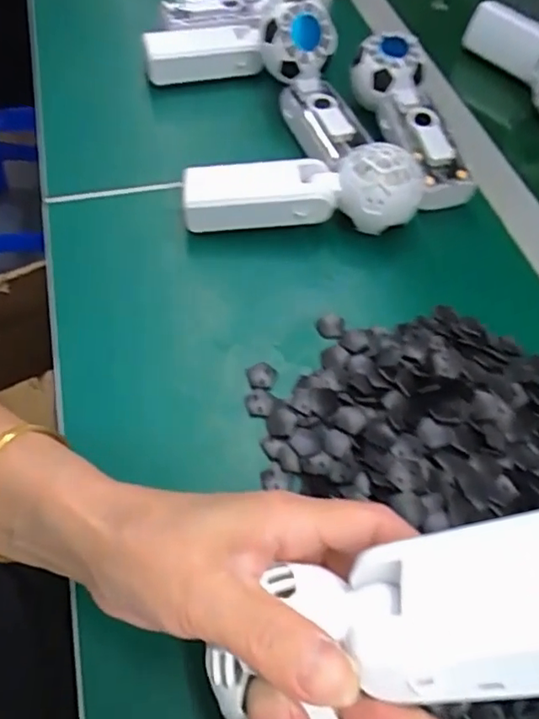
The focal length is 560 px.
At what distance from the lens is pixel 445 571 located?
0.176 m

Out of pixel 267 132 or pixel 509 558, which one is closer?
pixel 509 558

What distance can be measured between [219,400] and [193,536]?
0.492ft

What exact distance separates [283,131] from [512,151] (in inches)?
9.36

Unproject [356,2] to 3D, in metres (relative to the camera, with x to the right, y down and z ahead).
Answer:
(0.107, -0.438, 0.690)

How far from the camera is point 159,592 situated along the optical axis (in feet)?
0.620

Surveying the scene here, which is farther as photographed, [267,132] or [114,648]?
[267,132]

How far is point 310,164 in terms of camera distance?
412 millimetres

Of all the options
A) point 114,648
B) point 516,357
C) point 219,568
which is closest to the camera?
point 219,568

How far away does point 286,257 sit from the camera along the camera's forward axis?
1.351 ft

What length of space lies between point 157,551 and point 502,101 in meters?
0.671

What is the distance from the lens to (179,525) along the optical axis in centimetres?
20.3

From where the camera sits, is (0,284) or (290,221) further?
(0,284)

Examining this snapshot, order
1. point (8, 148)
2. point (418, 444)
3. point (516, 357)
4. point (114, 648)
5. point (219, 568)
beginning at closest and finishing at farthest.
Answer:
1. point (219, 568)
2. point (114, 648)
3. point (418, 444)
4. point (516, 357)
5. point (8, 148)

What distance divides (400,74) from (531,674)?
0.464 m

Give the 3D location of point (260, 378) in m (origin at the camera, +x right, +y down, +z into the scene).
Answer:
(-0.006, 0.012, 0.350)

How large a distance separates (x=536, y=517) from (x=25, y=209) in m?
1.470

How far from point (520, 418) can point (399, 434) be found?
0.247ft

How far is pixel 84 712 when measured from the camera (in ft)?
0.846

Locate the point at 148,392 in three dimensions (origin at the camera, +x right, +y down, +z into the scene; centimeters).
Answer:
(-7.6, 2.1, 35.4)

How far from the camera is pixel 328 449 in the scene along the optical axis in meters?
0.323

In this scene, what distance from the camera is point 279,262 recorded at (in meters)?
0.408

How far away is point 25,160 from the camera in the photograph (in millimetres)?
1430
